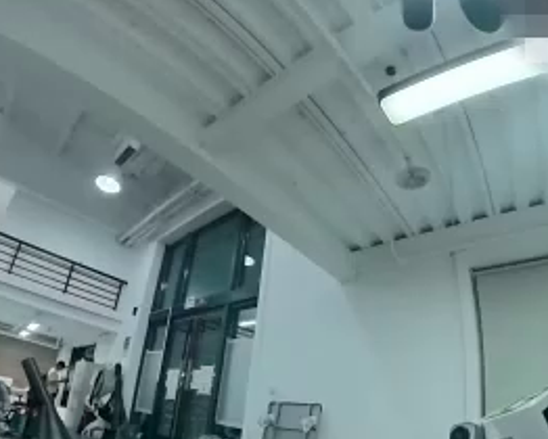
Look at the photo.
<question>What's the range from the camera to the spot at pixel (32, 166)? (in m)</question>
<answer>4.82</answer>
<question>Give the depth of the spot at pixel (289, 304) relative to the camera. (in m)</question>
<answer>3.58</answer>
<question>Need the farther of the spot at pixel (88, 253) and the spot at pixel (411, 297) from the camera.</question>
<answer>spot at pixel (88, 253)</answer>
<question>Checking: how far is the spot at pixel (373, 329) from my camera right now? (in m)</question>
<answer>2.84</answer>
<question>The spot at pixel (32, 166) from the spot at pixel (88, 253), distance? (in m)</question>
<answer>2.00</answer>
<question>Taking depth into account, what's the distance between the spot at pixel (358, 189) and the spot at pixel (289, 304)? (in m)</question>
<answer>1.66</answer>
